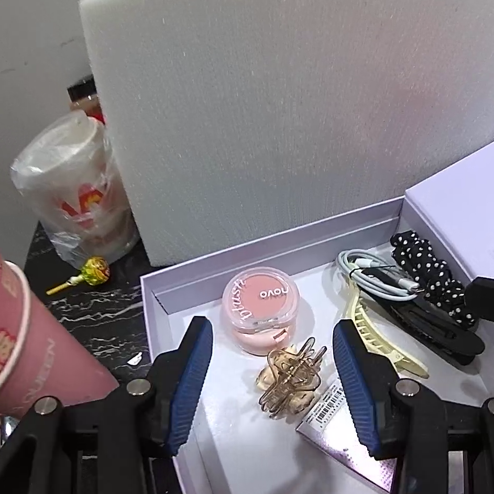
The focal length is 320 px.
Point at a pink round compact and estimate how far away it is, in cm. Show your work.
Location: (261, 303)
Edges: (260, 266), (260, 355)
Size in the image = 355 - 266 = 89 px
Physical size ≈ 6.6 cm
Depth = focal length · physical size / size in the image = 320 · 6.6 / 89 = 23.7 cm
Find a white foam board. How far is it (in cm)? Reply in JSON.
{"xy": [297, 109], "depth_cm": 21.4}
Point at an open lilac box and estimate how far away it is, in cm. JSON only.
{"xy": [187, 297], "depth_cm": 24.9}
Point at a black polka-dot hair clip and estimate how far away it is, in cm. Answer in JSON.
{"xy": [434, 287], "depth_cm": 20.3}
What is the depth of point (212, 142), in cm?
22.6
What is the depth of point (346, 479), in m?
0.167
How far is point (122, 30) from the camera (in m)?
0.164
